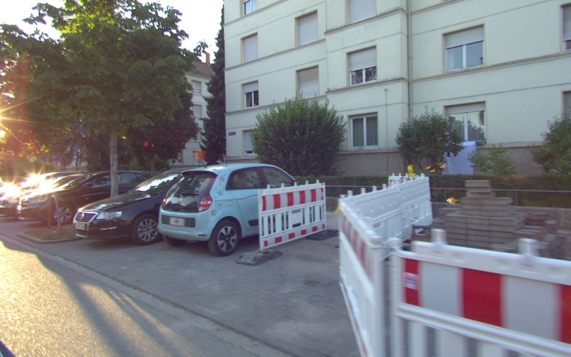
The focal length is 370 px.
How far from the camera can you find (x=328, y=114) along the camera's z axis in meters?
16.1

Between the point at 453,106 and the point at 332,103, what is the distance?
5658mm

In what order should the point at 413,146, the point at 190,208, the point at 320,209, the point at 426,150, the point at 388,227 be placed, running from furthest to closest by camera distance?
1. the point at 413,146
2. the point at 426,150
3. the point at 388,227
4. the point at 320,209
5. the point at 190,208

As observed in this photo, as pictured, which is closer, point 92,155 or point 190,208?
point 190,208

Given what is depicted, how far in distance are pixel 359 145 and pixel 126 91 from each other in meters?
11.6

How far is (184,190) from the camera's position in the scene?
659 cm

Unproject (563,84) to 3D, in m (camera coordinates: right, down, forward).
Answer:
(9.81, -3.24, 12.82)

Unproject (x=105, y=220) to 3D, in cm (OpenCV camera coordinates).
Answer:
(-347, 78, 715)

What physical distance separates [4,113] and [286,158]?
38.0ft

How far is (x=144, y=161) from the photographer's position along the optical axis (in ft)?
78.8

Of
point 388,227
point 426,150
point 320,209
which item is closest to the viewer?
point 320,209

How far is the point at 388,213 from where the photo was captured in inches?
391

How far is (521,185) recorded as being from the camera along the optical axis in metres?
8.03

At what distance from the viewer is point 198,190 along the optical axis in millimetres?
6379

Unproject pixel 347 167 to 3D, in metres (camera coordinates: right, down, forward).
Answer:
(3.07, -0.54, 18.09)

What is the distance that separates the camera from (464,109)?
1522cm

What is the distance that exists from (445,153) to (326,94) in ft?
23.8

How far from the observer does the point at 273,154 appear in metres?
15.7

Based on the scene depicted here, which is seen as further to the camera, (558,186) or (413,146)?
(413,146)

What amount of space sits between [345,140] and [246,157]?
9654 millimetres

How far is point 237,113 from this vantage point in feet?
80.5

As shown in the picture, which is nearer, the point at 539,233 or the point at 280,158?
the point at 539,233

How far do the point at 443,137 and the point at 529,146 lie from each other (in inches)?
125
